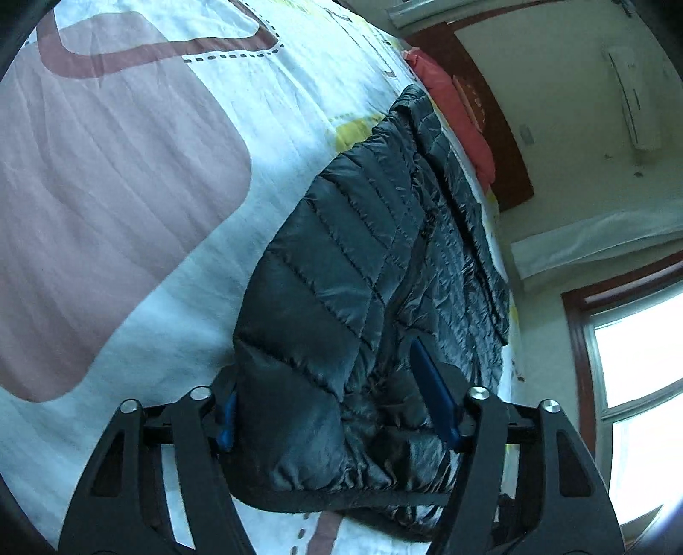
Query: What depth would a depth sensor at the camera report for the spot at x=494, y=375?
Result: Approximately 42.2 cm
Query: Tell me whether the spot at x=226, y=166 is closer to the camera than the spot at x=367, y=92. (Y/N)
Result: Y
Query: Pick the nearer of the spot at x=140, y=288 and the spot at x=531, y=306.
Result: The spot at x=140, y=288
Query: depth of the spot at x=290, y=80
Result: Approximately 17.4 cm
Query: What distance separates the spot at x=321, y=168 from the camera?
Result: Approximately 18.2 cm
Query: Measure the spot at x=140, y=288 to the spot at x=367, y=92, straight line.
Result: Approximately 37.7 cm
